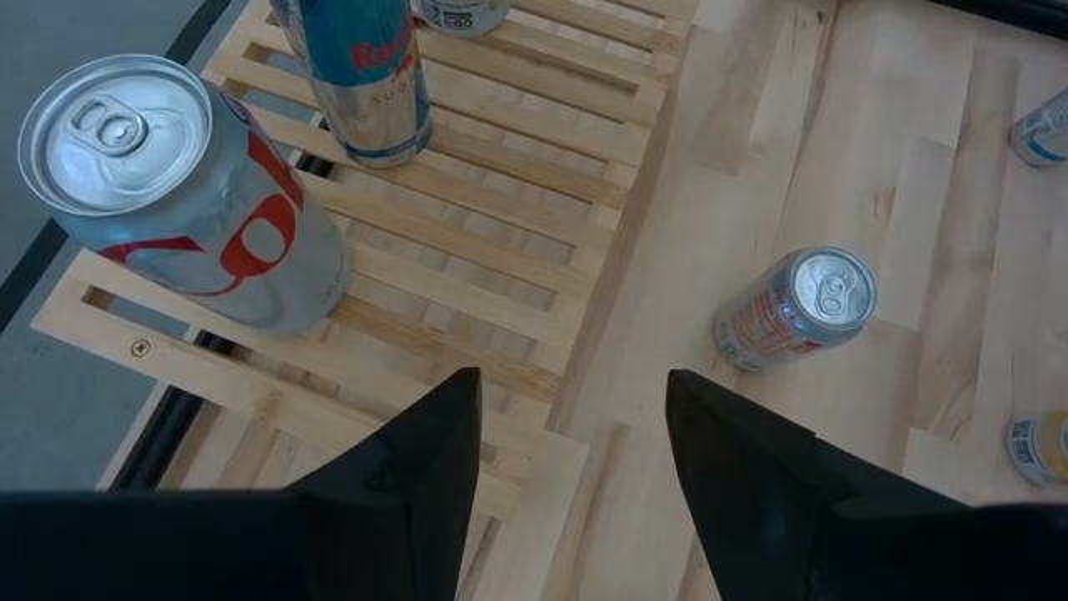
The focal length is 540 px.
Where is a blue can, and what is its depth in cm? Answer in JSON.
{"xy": [351, 35], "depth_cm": 20.1}
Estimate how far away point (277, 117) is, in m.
0.295
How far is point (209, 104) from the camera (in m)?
0.158
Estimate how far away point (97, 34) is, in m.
1.477
